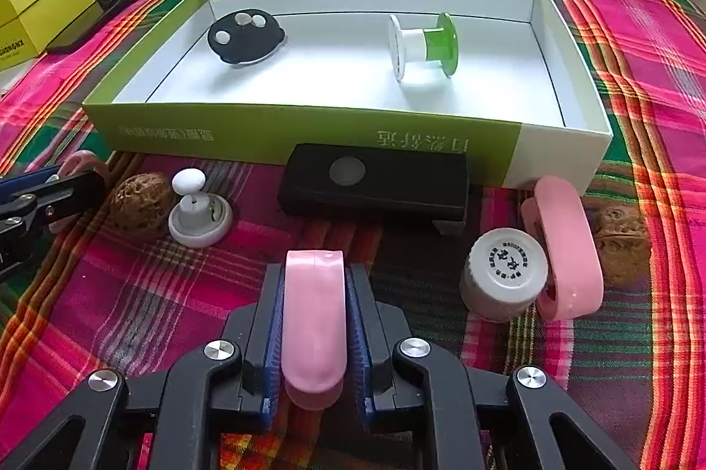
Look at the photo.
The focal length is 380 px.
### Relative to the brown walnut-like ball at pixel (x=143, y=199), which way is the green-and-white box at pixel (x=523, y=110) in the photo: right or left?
right

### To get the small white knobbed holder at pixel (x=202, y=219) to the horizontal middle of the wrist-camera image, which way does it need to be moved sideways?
right

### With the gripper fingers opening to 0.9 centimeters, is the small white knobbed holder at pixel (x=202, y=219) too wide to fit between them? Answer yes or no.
yes

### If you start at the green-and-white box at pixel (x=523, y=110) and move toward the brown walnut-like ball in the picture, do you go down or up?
down

